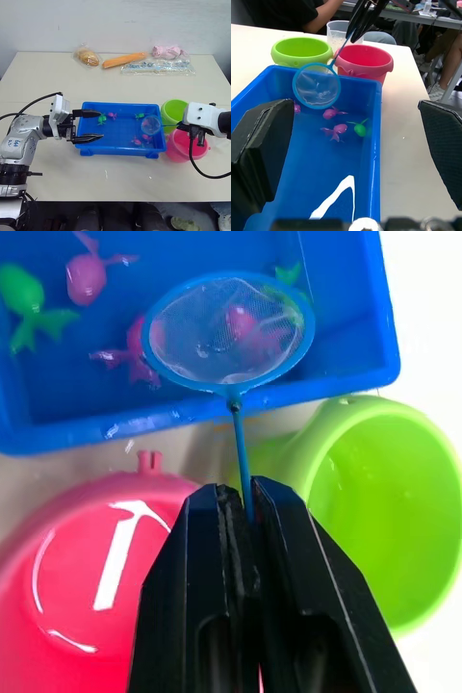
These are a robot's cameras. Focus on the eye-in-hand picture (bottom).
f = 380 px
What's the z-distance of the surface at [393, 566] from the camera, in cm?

21.4 cm

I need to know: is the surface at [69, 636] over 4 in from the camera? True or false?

true

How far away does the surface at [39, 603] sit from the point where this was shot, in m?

0.182 m

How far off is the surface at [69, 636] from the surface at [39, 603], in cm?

2.4 cm

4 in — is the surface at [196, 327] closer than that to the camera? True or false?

false

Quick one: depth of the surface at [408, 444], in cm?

19.7 cm

